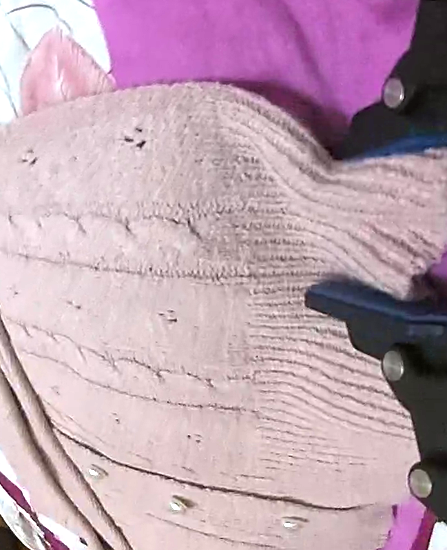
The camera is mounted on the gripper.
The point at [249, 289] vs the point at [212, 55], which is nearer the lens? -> point at [212, 55]
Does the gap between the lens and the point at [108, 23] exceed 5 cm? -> yes
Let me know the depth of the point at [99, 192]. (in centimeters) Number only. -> 13.4
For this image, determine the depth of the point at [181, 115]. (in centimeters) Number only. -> 11.0
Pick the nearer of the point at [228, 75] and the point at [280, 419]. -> point at [228, 75]
